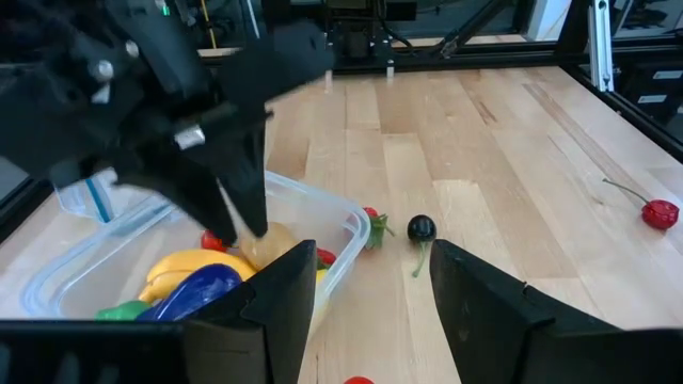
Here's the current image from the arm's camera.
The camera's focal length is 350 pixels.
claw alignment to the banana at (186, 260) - 5.2 in to the left, 3.2 in down
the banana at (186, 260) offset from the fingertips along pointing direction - 5.3 in
